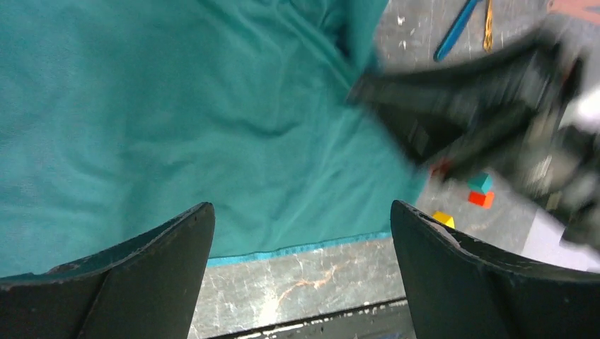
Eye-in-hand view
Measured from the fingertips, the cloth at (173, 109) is 0.136 m away.
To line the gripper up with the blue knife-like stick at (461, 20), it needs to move 0.194 m right.
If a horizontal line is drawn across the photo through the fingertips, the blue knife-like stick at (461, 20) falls above it.
